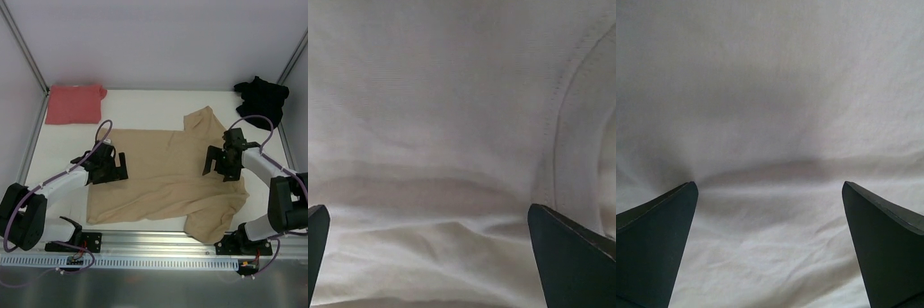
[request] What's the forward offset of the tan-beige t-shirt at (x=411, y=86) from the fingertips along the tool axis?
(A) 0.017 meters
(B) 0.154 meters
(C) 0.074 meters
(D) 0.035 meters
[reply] D
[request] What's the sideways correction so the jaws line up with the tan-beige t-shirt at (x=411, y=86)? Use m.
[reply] left: 0.006 meters
